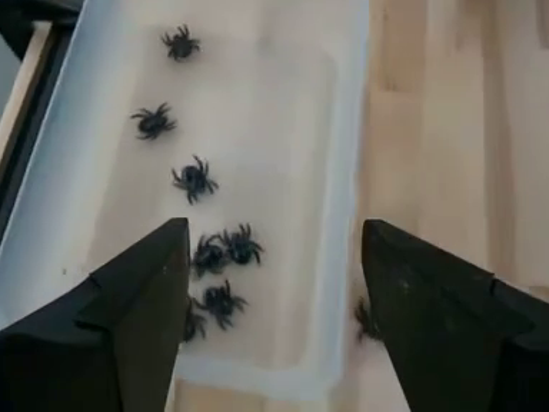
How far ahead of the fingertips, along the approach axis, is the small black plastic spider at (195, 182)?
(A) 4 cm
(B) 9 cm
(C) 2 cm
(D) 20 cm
D
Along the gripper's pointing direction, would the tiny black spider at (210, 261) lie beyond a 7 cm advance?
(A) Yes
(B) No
A
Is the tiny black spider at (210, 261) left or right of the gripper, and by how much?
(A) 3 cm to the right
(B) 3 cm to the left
B
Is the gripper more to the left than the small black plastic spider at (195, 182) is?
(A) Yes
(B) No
B
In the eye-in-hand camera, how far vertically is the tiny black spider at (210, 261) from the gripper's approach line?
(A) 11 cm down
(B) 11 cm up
A
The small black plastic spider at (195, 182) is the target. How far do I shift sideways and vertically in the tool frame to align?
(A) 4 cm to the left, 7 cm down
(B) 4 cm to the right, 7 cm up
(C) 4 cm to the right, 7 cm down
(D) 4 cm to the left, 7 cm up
A
